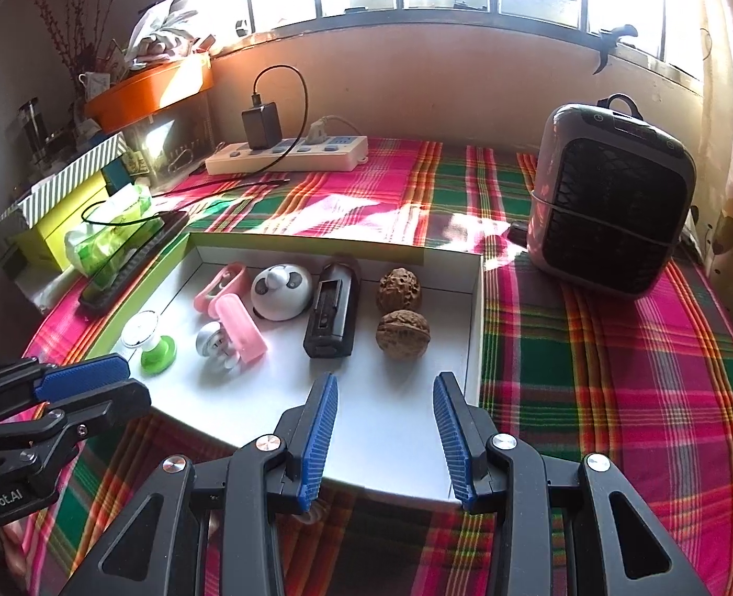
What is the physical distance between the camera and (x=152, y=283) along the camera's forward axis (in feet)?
0.710

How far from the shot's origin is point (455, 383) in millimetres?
109

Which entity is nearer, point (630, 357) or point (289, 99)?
point (630, 357)

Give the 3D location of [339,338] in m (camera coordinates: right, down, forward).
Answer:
(-0.015, 0.022, 0.176)

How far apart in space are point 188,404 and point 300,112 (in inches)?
20.15

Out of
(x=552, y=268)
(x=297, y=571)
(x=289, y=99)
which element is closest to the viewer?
(x=297, y=571)

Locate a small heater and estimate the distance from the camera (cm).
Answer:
(612, 200), 15.2 cm

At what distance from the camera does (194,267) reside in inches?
10.32

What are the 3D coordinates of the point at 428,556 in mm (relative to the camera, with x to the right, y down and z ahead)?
(26, 116, 108)

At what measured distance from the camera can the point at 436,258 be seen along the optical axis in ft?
0.663

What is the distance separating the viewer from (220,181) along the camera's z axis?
16.56 inches

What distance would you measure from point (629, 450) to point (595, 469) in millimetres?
119

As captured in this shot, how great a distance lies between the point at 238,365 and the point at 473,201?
26.7 centimetres

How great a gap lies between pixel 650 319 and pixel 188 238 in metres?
0.391

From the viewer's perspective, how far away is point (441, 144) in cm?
43.5

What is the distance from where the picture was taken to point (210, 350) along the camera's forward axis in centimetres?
18.3

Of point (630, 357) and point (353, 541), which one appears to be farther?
point (630, 357)

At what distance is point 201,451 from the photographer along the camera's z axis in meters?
0.151
